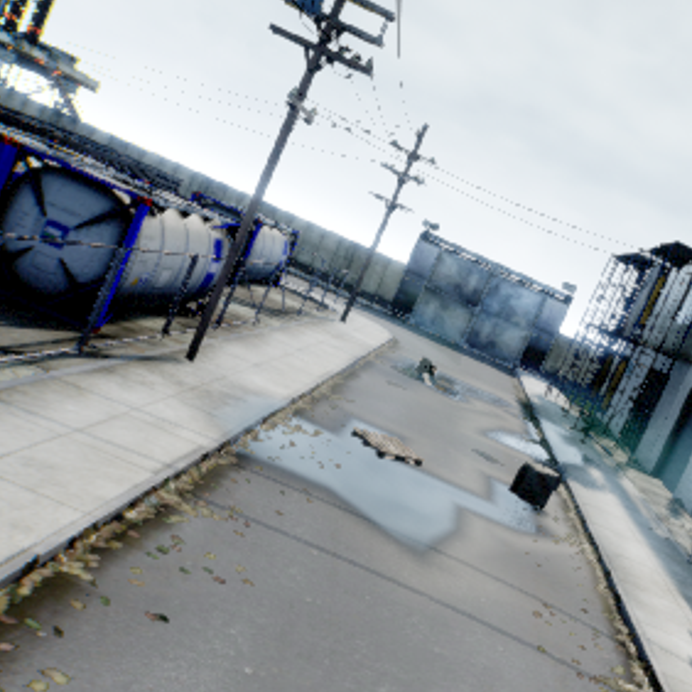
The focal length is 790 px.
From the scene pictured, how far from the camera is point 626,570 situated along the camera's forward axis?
15509mm

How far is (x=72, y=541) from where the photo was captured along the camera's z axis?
900 cm

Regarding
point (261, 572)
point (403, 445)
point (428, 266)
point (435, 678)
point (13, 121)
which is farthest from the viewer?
point (428, 266)

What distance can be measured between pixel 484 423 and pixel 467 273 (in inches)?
1114

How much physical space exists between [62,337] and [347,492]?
6.36m

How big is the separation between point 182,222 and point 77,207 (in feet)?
10.9

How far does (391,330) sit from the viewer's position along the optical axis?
45.3 metres

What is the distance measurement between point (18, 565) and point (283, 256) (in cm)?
3083

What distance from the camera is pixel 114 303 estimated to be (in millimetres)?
18532

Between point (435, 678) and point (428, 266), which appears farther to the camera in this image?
point (428, 266)

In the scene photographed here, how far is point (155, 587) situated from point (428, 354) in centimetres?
3270

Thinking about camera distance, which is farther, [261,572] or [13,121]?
[13,121]

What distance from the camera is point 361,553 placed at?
1187cm

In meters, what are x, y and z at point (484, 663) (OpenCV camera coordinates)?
(1.81, 4.04, 9.82)

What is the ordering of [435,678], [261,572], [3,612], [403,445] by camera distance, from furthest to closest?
1. [403,445]
2. [261,572]
3. [435,678]
4. [3,612]

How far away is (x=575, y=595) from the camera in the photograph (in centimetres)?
1354

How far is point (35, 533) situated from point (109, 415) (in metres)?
4.35

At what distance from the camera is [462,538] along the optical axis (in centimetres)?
1425

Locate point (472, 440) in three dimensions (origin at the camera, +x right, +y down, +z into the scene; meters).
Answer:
(3.95, 2.88, 23.46)

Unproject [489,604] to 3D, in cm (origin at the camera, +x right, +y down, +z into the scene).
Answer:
(223, 393, 1172)

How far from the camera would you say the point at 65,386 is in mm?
13593

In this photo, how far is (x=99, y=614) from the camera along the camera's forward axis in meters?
8.10

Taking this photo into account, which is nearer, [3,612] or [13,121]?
[3,612]
